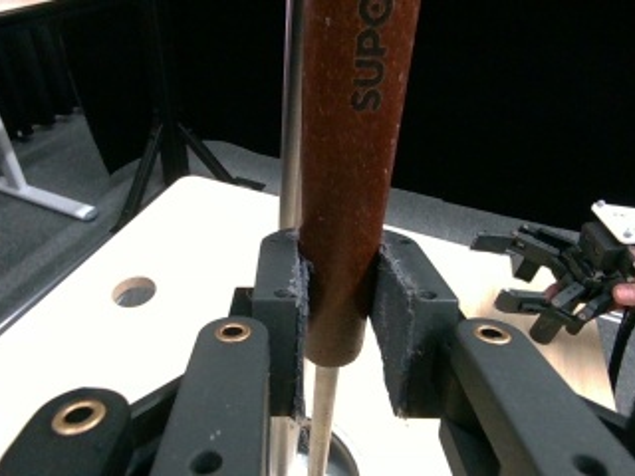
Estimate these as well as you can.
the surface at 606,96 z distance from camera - 871 millimeters
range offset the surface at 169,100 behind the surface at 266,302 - 1335 millimeters
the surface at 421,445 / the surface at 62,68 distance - 2834 millimeters
